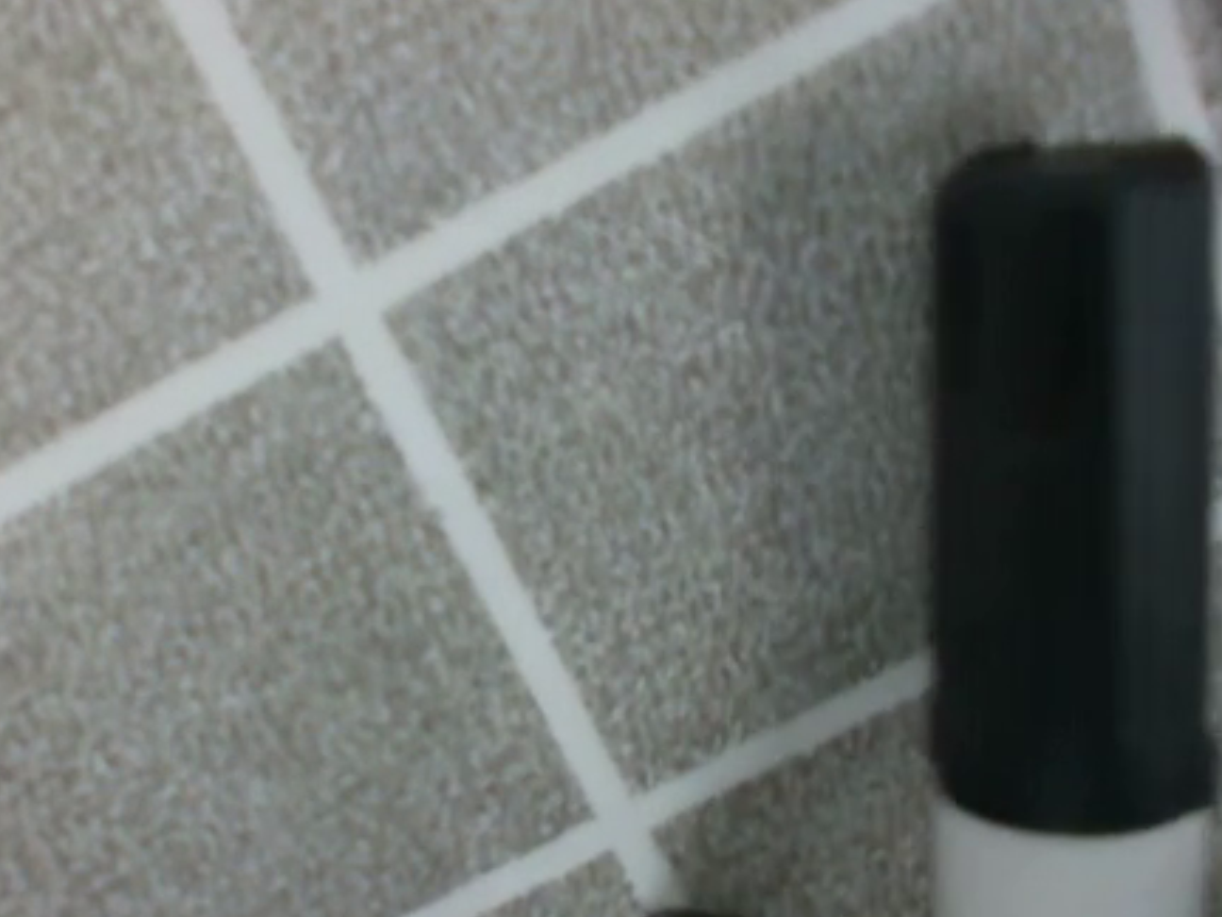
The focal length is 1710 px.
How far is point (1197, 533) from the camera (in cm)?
10.0
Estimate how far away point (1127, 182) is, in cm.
9.3
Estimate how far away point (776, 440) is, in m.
0.11
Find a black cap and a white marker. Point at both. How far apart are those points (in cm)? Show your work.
Black cap: at (1073, 309), depth ~ 9.5 cm
White marker: at (1073, 369), depth ~ 9.6 cm
Offset in the image plane ~ 0.3 cm
Depth offset = 9.6 - 9.5 = 0.1 cm
Straight-line distance = sqrt(offset in the image plane**2 + depth offset**2) = sqrt(0.3**2 + 0.1**2) = 0.3 cm
